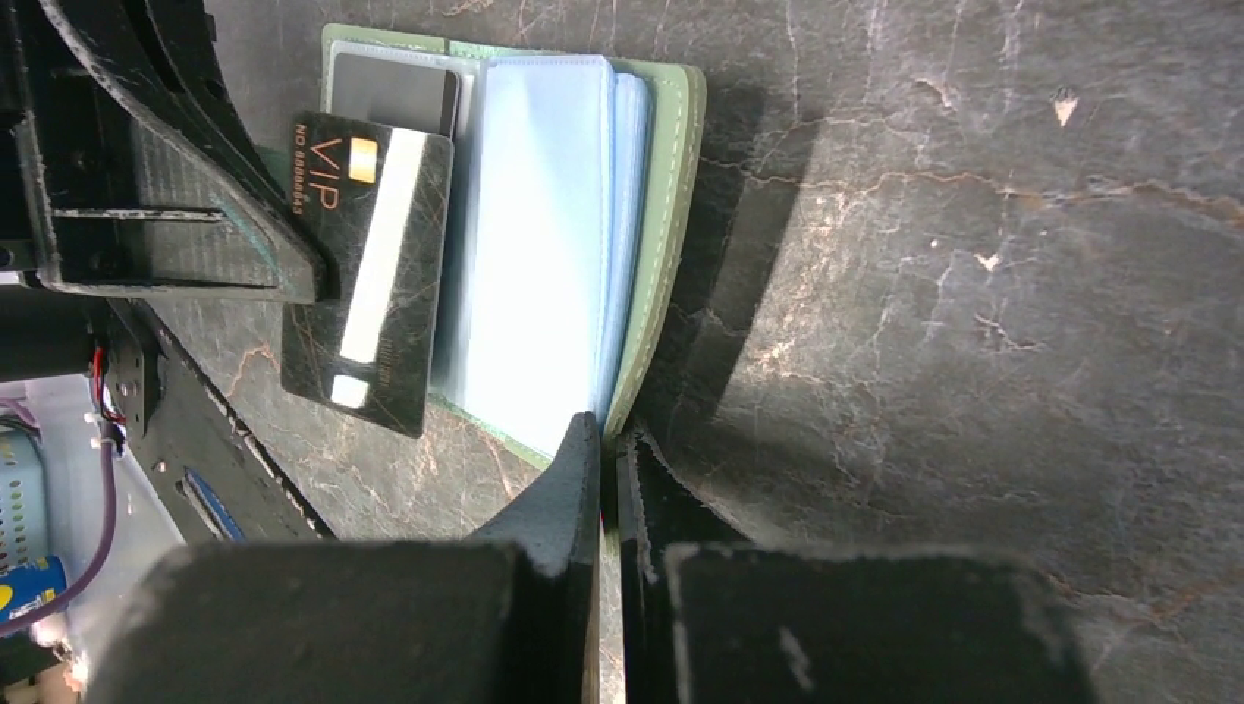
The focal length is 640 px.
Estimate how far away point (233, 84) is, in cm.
27.0
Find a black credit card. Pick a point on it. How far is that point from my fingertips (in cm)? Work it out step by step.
Where the fingertips would meet: pixel (612, 425), depth ≈ 15.0 cm
Black credit card: pixel (368, 176), depth ≈ 17.1 cm
Forward = object depth − fingertip depth = 17.1 − 15.0 = 2.1 cm
Right of the fingertips ≈ -6.6 cm
Down from the fingertips ≈ -6.5 cm
Distance = √(forward² + right² + down²) = √(2.1² + (-6.6)² + (-6.5)²) = 9.5 cm
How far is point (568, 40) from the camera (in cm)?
15.1
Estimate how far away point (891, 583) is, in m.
0.033
